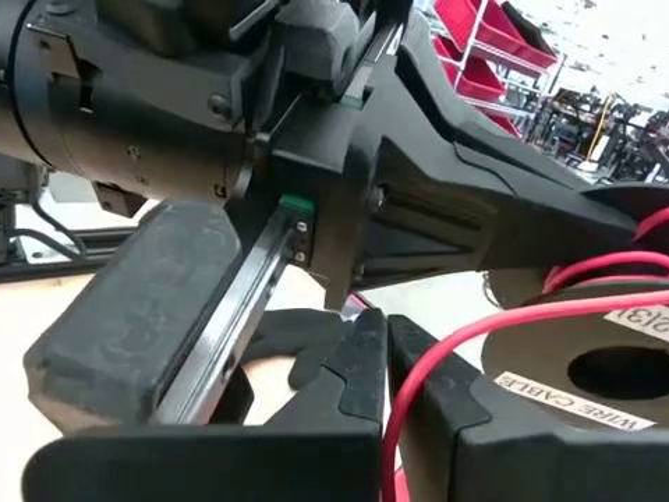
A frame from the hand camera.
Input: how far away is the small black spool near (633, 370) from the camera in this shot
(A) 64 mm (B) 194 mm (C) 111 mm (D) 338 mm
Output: C
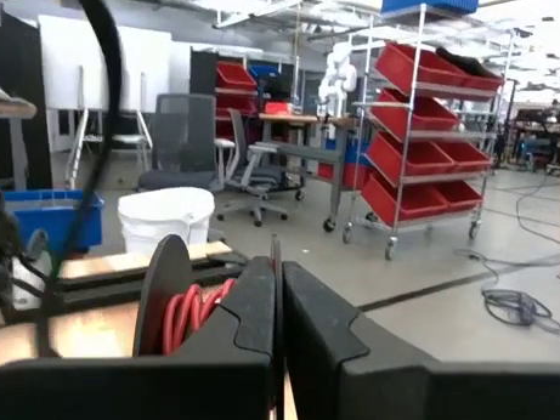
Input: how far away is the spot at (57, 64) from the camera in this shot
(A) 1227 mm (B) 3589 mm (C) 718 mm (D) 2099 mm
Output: B
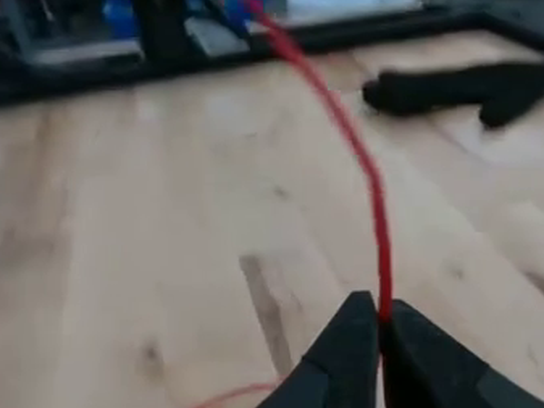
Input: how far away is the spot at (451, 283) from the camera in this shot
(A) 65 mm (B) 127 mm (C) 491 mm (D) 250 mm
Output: D
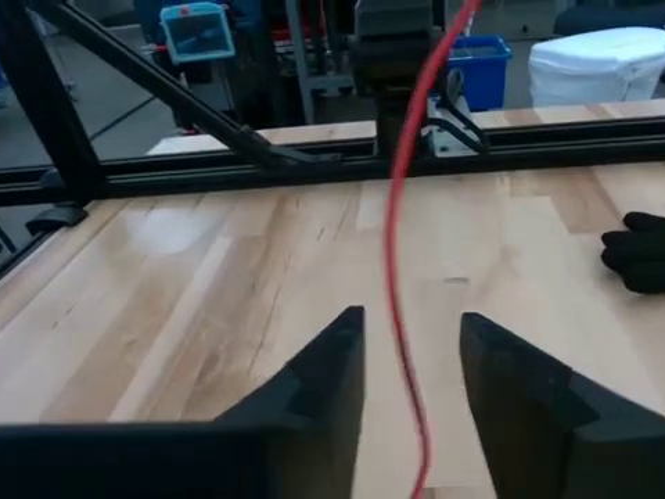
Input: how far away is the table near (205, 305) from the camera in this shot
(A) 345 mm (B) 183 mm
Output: A
